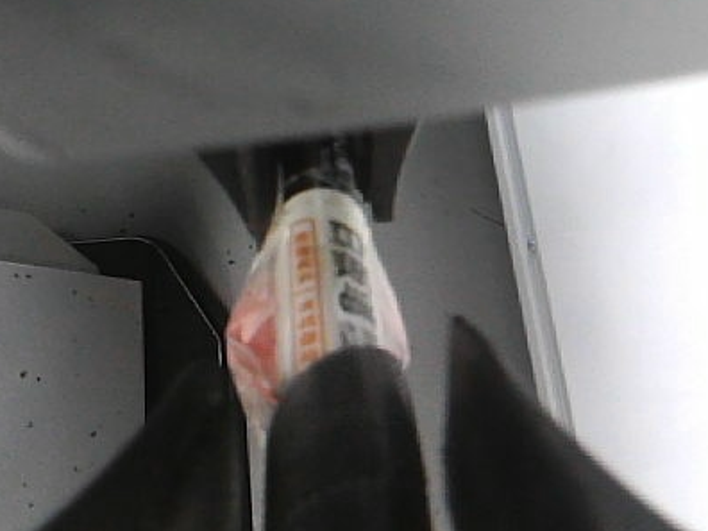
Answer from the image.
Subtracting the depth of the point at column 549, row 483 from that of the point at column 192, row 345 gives 0.922 m.
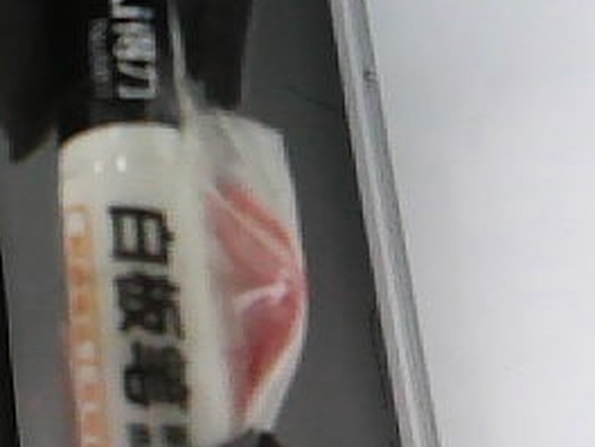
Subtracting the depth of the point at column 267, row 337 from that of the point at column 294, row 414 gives 0.997 m.
